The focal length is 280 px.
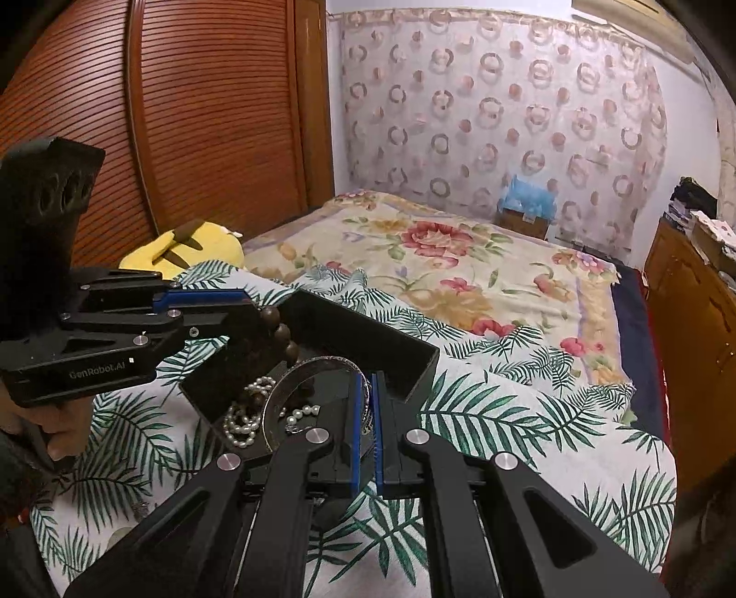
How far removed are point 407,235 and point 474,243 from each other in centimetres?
26.2

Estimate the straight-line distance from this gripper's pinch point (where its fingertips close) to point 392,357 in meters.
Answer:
0.069

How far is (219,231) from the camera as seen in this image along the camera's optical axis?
65.1cm

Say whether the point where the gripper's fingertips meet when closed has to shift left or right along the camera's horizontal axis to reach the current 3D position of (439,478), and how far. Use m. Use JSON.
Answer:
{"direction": "right", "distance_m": 0.017}

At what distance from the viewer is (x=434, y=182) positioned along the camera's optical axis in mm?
1823

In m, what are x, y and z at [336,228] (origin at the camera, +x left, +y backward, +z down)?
(0.113, -1.063, -0.316)

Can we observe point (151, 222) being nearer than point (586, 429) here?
No

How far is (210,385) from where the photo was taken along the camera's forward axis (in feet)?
0.591

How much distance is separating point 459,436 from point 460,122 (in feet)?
6.290

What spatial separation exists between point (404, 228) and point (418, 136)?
104.8 centimetres

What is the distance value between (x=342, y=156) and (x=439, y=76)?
1.015 metres

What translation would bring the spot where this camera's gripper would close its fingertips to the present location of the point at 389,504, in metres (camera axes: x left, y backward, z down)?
(-0.014, -0.020, 0.087)

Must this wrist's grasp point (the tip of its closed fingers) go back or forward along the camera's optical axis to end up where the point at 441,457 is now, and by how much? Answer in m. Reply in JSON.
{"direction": "back", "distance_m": 0.061}

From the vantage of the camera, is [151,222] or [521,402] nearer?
[521,402]

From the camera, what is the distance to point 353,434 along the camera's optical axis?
0.270ft

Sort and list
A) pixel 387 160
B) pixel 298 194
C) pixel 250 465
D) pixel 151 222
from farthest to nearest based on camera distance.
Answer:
pixel 387 160 → pixel 298 194 → pixel 151 222 → pixel 250 465

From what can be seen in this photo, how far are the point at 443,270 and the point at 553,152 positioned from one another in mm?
1320

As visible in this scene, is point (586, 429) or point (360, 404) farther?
point (586, 429)

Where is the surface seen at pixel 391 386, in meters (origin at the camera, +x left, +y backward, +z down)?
(-0.019, -0.207, 0.057)

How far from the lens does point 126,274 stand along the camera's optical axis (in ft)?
0.433

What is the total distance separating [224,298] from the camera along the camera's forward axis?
151mm

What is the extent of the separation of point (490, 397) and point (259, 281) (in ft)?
0.973

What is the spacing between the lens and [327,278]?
814mm

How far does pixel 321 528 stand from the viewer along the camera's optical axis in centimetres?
13.7

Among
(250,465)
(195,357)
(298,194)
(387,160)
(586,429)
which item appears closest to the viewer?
(250,465)

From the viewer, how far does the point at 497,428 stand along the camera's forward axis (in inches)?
7.19

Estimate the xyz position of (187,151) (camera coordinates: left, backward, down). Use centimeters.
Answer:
(58.6, -68.5, -52.0)
